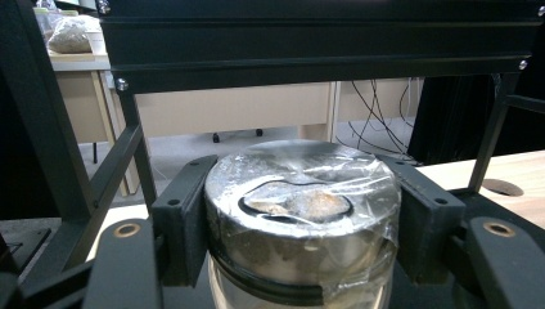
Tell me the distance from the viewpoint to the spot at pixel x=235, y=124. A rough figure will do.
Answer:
About 154 centimeters
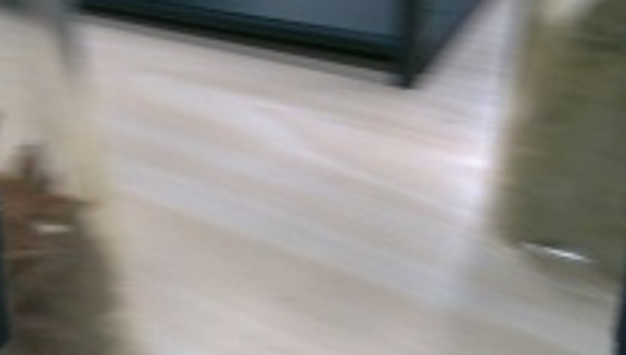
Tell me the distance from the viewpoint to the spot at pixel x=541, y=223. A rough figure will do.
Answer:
About 19 centimeters
